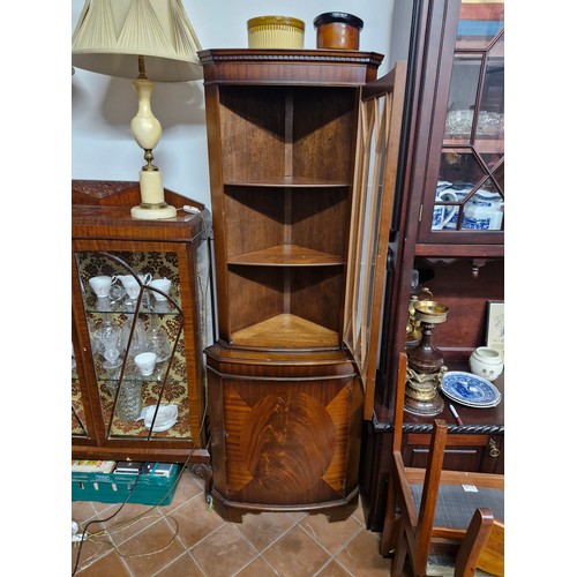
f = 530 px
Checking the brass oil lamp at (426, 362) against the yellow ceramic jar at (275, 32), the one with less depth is the yellow ceramic jar.
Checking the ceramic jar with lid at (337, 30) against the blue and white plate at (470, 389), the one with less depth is the ceramic jar with lid.
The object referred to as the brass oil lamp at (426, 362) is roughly 0.41 metres long.
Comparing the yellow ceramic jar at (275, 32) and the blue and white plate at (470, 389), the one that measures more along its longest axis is the blue and white plate.
